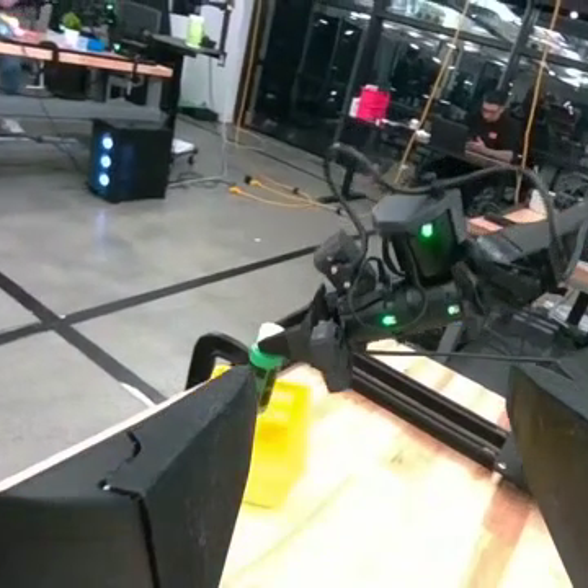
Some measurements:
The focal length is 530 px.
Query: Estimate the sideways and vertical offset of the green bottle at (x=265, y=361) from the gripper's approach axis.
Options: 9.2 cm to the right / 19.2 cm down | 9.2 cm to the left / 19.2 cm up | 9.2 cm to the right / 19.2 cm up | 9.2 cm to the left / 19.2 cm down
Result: 9.2 cm to the left / 19.2 cm down
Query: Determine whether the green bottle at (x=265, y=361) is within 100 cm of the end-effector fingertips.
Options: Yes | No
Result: Yes
